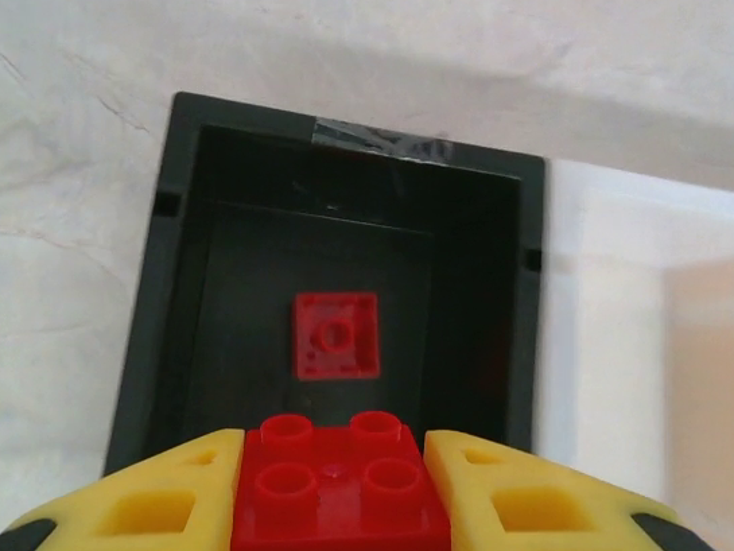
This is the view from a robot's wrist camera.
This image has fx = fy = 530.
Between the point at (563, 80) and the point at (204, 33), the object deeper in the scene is the point at (563, 80).
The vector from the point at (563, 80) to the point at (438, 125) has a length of 3 inches.
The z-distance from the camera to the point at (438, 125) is 10 inches.
